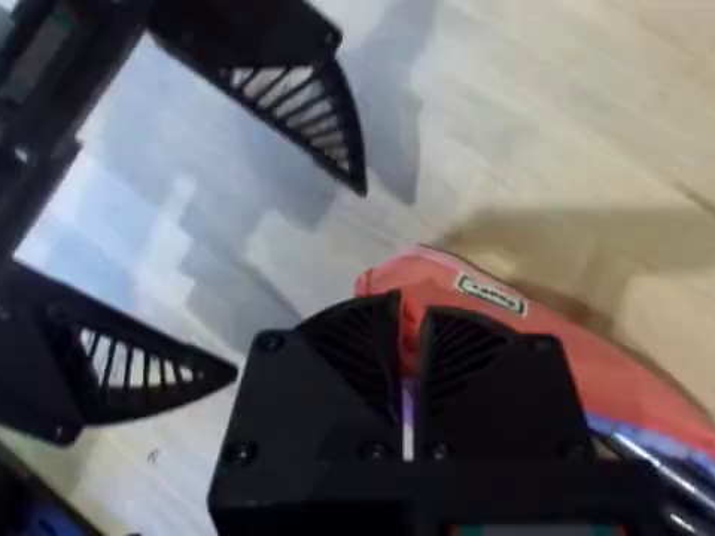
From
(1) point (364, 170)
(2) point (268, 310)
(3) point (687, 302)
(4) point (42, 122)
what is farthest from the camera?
(2) point (268, 310)

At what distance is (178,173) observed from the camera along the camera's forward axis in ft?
1.13

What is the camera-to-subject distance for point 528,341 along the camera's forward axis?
15.3 cm

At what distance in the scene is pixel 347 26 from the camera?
1.025 feet

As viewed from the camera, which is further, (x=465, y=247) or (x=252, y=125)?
(x=252, y=125)

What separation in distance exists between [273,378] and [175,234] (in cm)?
21.9

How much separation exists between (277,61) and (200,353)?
0.12m

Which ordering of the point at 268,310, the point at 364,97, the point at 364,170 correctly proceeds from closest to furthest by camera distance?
the point at 364,170, the point at 364,97, the point at 268,310

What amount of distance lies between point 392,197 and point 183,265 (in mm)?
138

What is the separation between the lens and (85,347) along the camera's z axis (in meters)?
0.21

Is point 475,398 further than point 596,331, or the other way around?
point 596,331

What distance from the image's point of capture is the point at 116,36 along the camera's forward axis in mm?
164

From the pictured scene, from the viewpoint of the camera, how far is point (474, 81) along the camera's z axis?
29.6 cm

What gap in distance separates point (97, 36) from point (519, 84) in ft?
0.69

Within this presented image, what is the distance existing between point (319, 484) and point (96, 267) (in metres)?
0.30

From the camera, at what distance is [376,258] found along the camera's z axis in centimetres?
31.6

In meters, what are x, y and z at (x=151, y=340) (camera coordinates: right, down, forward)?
(-0.078, 0.028, 0.215)

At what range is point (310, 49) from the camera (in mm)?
191

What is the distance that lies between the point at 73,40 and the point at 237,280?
0.19 m

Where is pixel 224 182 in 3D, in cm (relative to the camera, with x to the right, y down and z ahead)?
(-8.0, -5.2, 33.8)

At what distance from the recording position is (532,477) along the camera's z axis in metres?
0.10

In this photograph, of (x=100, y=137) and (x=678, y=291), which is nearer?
(x=678, y=291)

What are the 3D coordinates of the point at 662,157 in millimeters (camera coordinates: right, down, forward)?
(160, -58, 273)
